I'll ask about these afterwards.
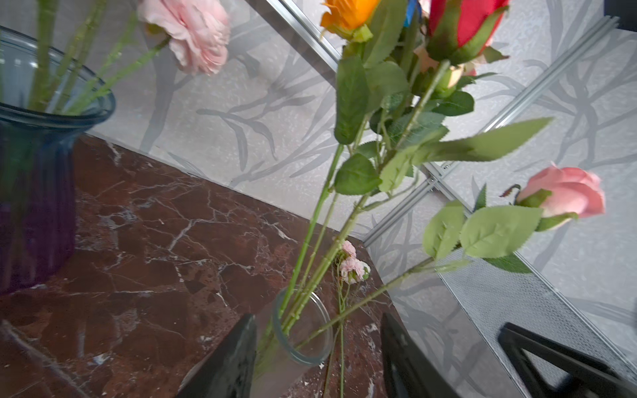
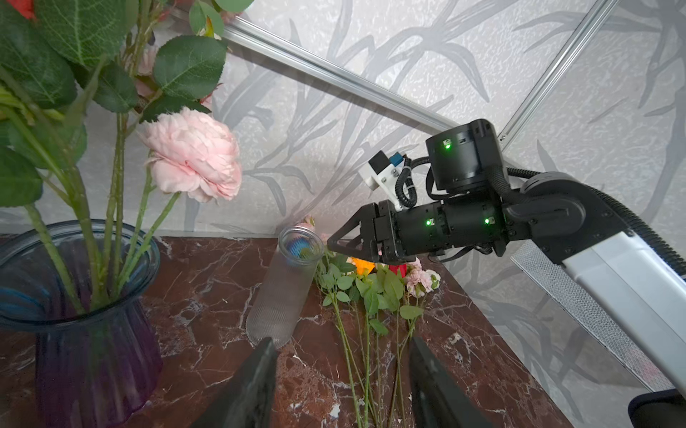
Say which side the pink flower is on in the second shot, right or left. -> left
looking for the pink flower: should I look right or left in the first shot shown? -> right
